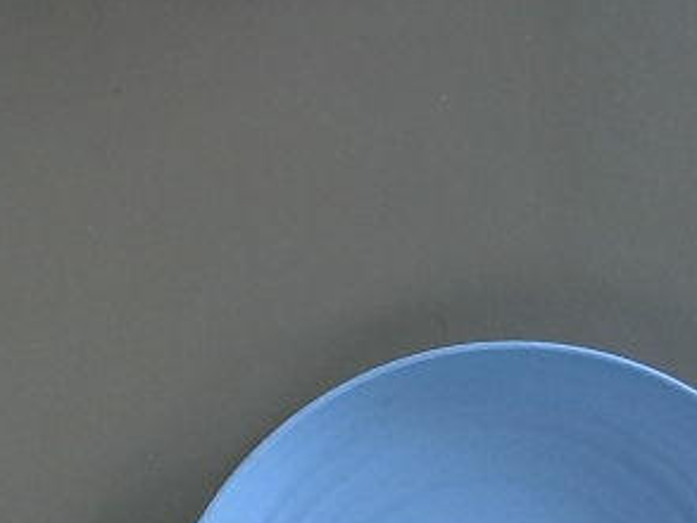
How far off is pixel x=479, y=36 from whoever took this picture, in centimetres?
The depth is 37.6 cm.
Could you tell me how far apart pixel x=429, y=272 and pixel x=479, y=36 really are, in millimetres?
Straight line: 81 mm.
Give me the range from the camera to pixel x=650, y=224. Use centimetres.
Roughly 37.9 cm from the viewpoint.
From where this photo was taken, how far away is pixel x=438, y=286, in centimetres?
Depth: 37.3 cm.
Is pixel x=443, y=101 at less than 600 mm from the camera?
yes
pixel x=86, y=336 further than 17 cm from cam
yes
